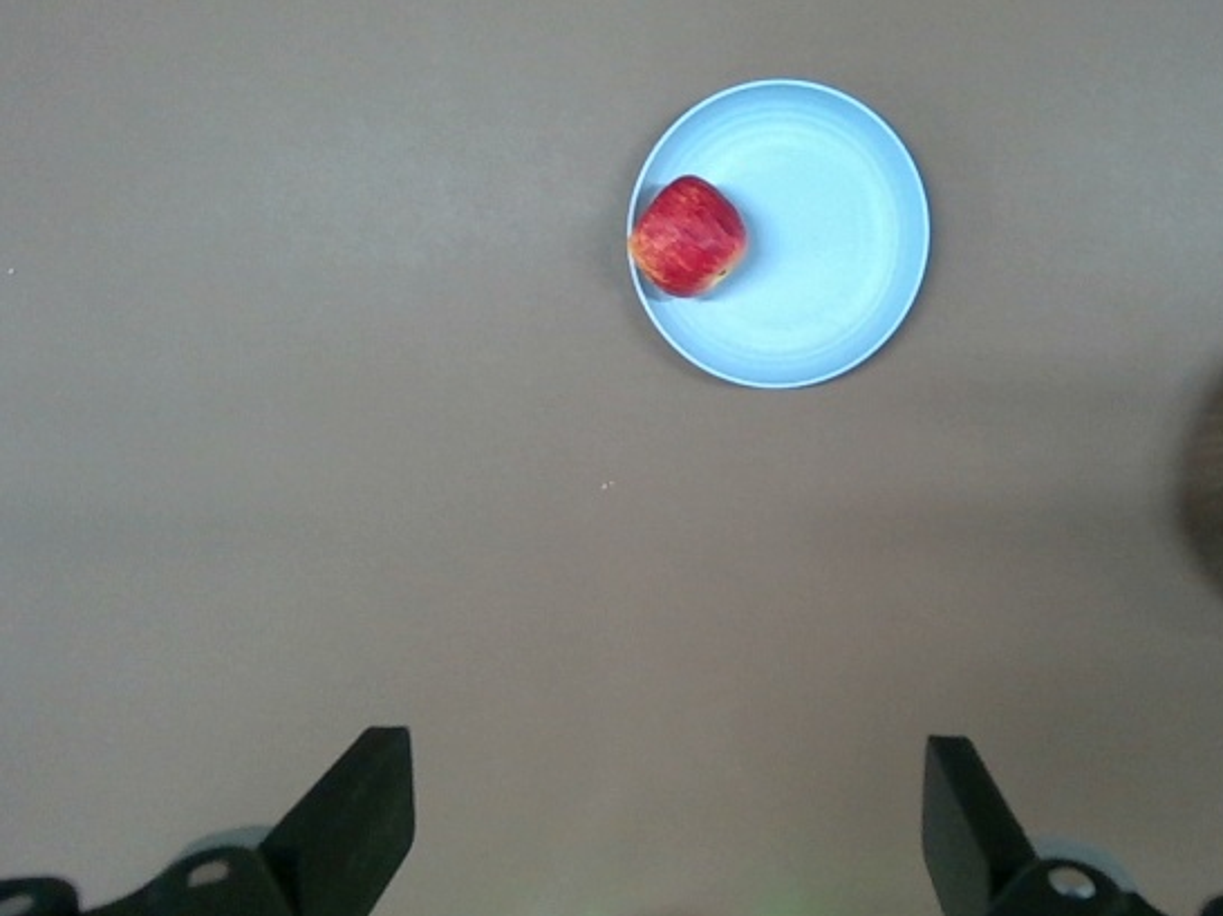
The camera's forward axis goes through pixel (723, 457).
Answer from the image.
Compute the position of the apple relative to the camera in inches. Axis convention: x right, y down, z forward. (-0.8, -5.3, 21.0)
